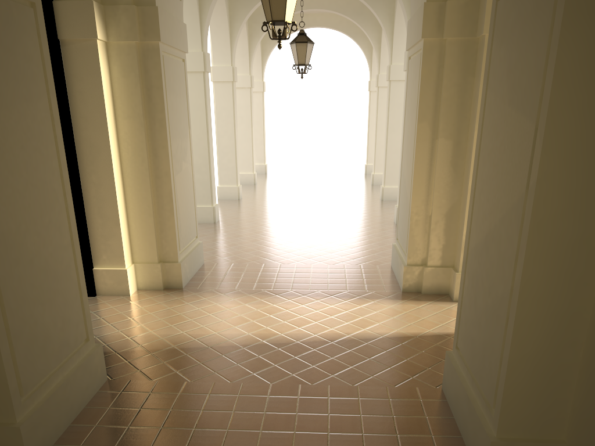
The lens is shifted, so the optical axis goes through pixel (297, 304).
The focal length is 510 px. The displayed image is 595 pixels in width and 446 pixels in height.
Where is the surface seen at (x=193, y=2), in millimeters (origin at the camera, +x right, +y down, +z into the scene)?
(-2295, -6689, 11260)

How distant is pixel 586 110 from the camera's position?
2.91m

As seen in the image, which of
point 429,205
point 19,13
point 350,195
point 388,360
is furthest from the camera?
point 350,195

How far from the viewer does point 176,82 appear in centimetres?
783

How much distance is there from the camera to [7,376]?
149 inches

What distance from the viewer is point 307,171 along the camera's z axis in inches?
985

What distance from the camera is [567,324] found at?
11.1 ft

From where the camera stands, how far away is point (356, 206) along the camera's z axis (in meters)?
15.4

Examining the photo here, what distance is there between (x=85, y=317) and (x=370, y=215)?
33.6ft

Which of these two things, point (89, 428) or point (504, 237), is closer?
point (504, 237)

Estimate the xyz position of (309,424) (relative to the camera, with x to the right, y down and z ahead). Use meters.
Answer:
(0.11, 1.09, 4.60)

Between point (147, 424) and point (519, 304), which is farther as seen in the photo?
point (147, 424)

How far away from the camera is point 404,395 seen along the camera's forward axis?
5.08m

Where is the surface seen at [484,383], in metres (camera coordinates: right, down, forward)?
(1.47, 0.62, 3.98)

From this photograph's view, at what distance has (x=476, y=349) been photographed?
422cm

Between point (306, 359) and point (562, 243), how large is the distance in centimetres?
323

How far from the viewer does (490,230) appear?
154 inches

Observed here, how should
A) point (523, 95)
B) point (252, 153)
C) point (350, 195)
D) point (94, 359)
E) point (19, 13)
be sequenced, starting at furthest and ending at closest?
1. point (252, 153)
2. point (350, 195)
3. point (94, 359)
4. point (19, 13)
5. point (523, 95)

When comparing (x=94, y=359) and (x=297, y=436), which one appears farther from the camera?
(x=94, y=359)

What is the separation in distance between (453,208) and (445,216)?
161 mm

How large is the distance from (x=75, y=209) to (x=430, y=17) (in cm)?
555

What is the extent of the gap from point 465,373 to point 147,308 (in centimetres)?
465

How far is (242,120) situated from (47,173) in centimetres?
1634
